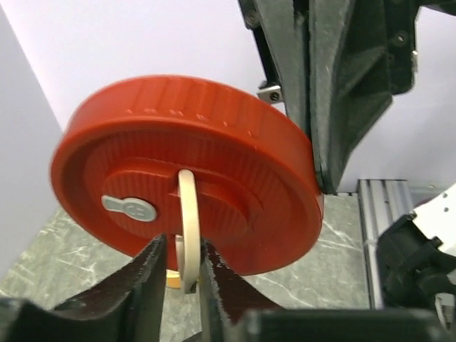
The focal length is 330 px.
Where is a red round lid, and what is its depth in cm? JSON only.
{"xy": [146, 128], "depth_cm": 10.3}
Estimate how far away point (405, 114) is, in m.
0.61
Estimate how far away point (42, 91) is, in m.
0.79
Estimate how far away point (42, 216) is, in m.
0.81
